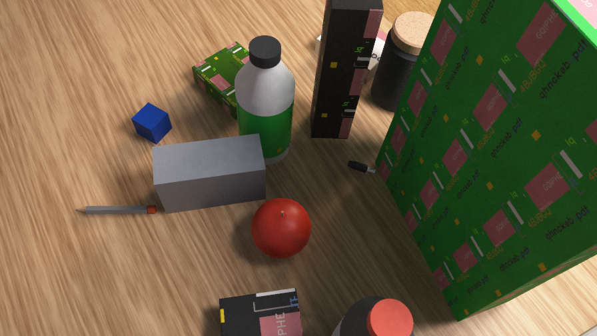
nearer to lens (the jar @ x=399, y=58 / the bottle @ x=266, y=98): The bottle
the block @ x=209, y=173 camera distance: 0.441 m
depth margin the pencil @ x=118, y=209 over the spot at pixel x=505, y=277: 0.125 m
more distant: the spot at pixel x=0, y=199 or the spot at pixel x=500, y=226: The spot at pixel x=0, y=199
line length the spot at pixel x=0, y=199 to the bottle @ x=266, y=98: 0.317 m
